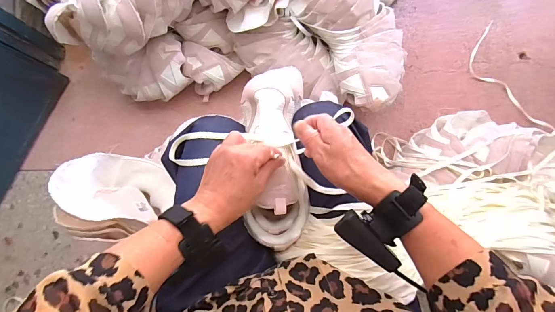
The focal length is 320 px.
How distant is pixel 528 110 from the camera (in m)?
0.891

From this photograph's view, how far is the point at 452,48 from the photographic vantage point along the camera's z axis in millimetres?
890

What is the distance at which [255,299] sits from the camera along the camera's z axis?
34.1cm

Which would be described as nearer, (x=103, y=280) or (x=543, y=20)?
(x=103, y=280)

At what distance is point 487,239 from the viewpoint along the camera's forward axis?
0.645 metres

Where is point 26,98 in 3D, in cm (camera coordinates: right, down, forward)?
(-65.6, -15.1, 84.4)

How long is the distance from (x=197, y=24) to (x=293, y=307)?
0.725 metres

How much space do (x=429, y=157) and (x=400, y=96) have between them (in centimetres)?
22.1

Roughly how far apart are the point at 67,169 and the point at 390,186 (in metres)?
0.425

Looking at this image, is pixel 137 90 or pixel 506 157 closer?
pixel 506 157

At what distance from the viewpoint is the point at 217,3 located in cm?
74.2

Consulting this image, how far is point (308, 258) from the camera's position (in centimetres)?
37.1

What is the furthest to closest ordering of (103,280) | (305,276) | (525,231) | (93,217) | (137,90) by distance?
1. (137,90)
2. (525,231)
3. (93,217)
4. (305,276)
5. (103,280)

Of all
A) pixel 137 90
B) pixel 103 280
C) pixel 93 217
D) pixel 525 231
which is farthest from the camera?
pixel 137 90

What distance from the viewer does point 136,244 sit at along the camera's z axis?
0.949 ft

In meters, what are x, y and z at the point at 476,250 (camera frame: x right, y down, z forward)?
(0.165, 0.078, 0.269)

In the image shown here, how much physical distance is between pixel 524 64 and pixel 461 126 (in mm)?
289

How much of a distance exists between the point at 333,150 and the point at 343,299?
6.05 inches

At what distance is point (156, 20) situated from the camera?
683 millimetres

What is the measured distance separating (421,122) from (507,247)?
1.199 ft

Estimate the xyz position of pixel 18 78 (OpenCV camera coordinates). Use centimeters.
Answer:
(-64.5, -19.4, 80.6)

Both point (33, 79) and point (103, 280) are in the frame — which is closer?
point (103, 280)

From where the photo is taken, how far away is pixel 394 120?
2.866 feet
